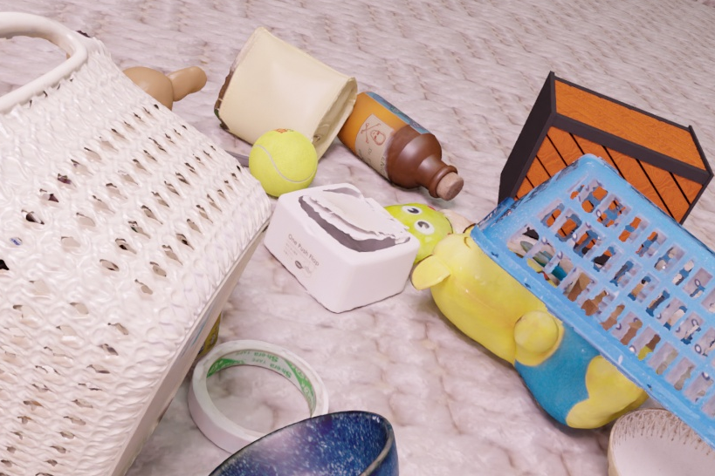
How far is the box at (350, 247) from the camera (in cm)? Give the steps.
Edge pixels: (283, 194), (397, 293)
Real size across the line of sight ≈ 12.8 cm
Size in pixels = sqrt((397 - 283)^2 + (293 - 194)^2) = 151 px
Focal length ≈ 800 px
Distance from the camera = focal length * real size / size in pixels = 800 * 12.8 / 151 = 67.8 cm
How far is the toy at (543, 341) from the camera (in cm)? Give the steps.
Edge pixels: (431, 253), (615, 419)
Real size across the line of sight ≈ 20.1 cm
Size in pixels = sqrt((615 - 431)^2 + (419 - 253)^2) = 248 px
Distance from the camera = focal length * real size / size in pixels = 800 * 20.1 / 248 = 64.8 cm
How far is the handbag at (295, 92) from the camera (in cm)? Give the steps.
Edge pixels: (230, 69), (340, 130)
Real size across the line of sight ≈ 13.1 cm
Size in pixels = sqrt((340 - 230)^2 + (130 - 69)^2) = 126 px
Distance from the camera = focal length * real size / size in pixels = 800 * 13.1 / 126 = 83.2 cm
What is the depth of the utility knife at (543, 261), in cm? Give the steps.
Edge pixels: (520, 240), (565, 278)
Real size across the line of sight ≈ 5.4 cm
Size in pixels = sqrt((565 - 520)^2 + (278 - 240)^2) = 59 px
Distance from the camera = focal length * real size / size in pixels = 800 * 5.4 / 59 = 73.2 cm
